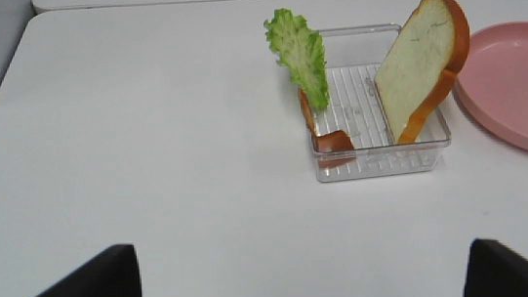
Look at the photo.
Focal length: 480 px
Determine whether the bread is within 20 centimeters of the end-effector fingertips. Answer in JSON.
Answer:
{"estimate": false}
